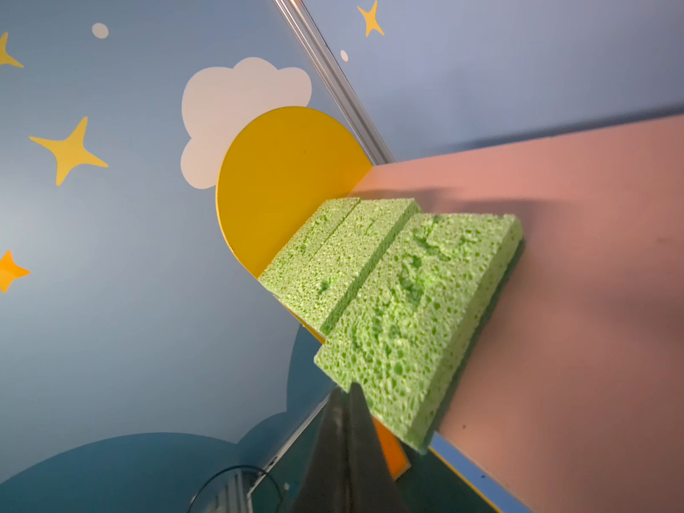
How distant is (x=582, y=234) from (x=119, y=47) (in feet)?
2.147

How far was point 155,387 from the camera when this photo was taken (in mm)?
614

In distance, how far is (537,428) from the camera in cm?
10.7

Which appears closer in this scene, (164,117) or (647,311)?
(647,311)

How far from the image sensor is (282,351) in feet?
2.350

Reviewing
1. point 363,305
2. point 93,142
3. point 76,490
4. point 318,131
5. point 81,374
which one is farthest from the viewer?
point 76,490

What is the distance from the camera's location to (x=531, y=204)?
17.4 cm

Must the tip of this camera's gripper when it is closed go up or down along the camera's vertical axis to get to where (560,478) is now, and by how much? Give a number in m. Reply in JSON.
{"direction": "down", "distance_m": 0.022}

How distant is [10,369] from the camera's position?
19.97 inches

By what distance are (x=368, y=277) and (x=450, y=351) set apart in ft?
0.236

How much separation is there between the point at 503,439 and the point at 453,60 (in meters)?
0.407

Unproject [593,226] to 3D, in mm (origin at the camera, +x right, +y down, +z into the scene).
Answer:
(123, -14, 141)

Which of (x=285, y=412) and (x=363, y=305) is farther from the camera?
(x=285, y=412)

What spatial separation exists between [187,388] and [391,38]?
2.432 feet

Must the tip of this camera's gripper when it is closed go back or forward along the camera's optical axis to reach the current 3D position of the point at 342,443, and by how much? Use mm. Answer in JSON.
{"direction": "back", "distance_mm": 25}

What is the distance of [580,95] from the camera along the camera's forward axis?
288mm

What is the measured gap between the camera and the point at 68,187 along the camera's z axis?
18.61 inches

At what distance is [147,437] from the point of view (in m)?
0.635

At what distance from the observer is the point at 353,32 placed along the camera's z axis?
1.531ft

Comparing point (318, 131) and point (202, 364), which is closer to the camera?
point (318, 131)

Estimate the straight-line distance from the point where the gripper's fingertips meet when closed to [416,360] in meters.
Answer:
0.048

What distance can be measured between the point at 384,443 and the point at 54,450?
0.622 metres

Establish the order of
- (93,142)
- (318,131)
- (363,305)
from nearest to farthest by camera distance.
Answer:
(363,305) → (318,131) → (93,142)

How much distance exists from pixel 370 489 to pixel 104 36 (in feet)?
2.165

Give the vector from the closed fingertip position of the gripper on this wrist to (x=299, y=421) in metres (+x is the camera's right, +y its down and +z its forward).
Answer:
(-0.108, 0.355, 0.682)

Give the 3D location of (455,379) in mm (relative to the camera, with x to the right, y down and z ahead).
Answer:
(50, 50, 132)

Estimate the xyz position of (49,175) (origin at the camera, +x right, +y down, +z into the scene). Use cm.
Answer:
(-47.9, -12.4, 45.9)
